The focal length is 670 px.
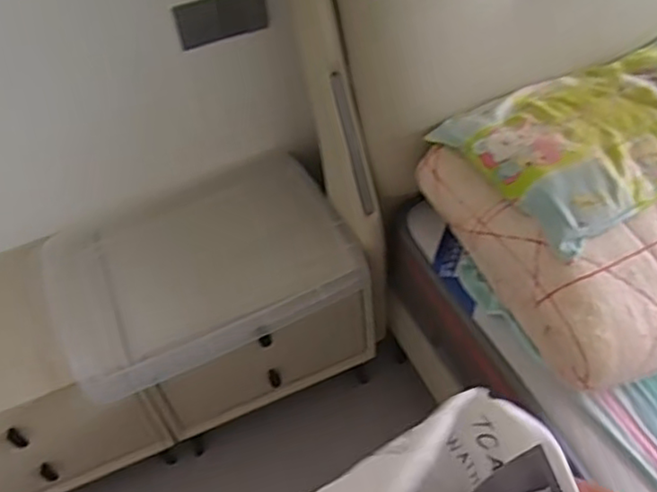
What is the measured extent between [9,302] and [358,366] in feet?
2.43

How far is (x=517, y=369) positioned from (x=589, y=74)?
1.731 ft

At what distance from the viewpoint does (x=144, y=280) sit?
4.263 ft

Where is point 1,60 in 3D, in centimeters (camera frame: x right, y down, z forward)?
(-80.1, -45.4, 163.2)

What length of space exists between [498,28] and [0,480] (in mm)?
1191

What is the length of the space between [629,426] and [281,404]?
76.8cm

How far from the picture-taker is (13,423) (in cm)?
120.1

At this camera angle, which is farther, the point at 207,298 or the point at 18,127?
the point at 18,127

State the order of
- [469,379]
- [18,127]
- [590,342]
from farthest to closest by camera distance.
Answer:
1. [18,127]
2. [469,379]
3. [590,342]

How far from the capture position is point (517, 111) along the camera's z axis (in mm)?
1103

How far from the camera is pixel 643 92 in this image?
1.07m

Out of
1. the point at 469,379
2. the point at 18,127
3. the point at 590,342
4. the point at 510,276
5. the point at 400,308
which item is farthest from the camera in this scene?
the point at 18,127

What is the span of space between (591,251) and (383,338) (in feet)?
2.20

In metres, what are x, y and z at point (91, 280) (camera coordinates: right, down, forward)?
(-0.456, 0.067, 1.285)

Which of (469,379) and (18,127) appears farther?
(18,127)

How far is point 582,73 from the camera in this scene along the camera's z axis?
1.18 m

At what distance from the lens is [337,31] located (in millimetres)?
1076

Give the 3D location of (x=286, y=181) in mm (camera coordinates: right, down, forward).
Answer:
(-88, -136, 1412)

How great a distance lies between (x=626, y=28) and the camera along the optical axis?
1200mm

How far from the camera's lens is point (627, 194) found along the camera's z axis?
961 mm

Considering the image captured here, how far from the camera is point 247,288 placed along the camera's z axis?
1257mm

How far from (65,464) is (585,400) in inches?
37.63
